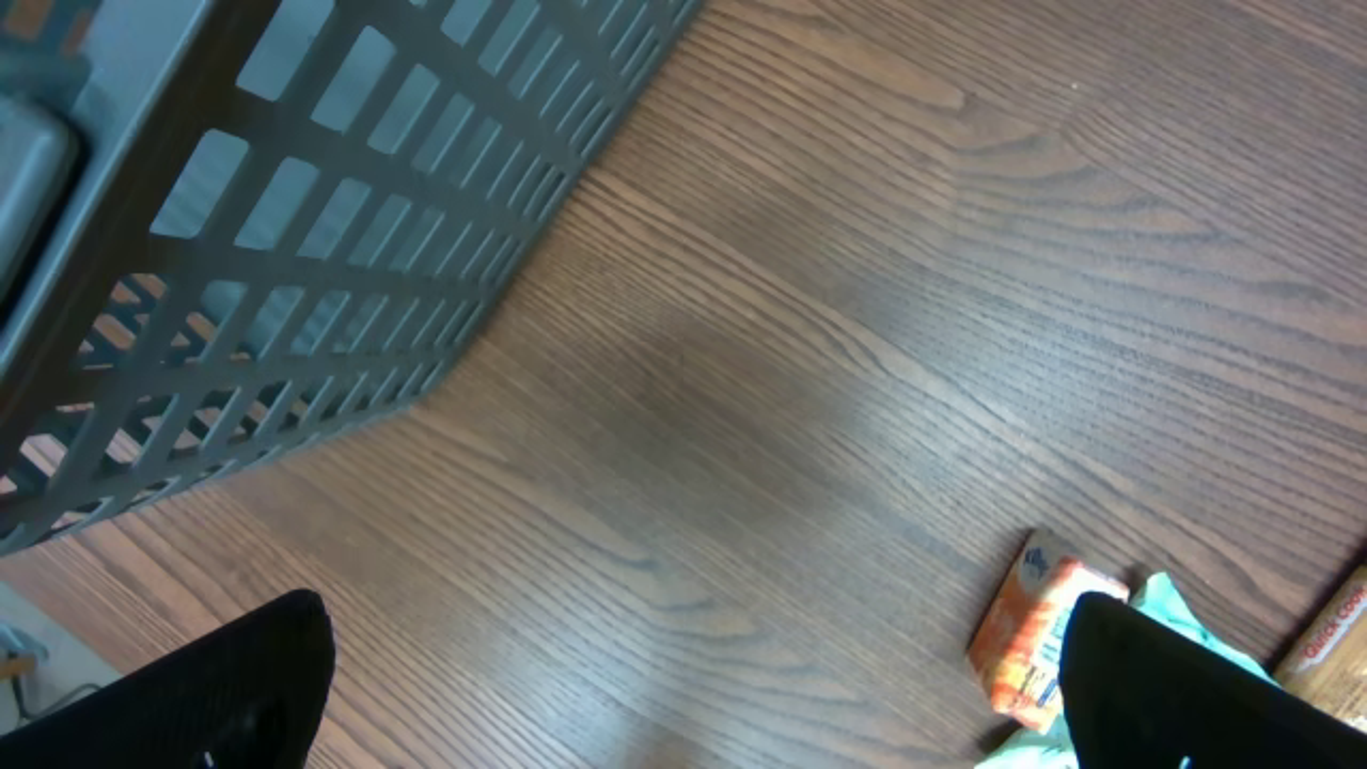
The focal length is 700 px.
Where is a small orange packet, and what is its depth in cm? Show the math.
Pixel: (1017, 641)
Opposite edges: (995, 711), (1080, 562)
Size in the image = √((1080 − 995)² + (711 − 562)²) = 172 px
Real size ≈ 7.4 cm
Depth = focal length × real size / size in the image = 700 × 7.4 / 172 = 30.1 cm
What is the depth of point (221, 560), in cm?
42.2
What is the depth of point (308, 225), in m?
0.18
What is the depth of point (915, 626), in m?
0.35
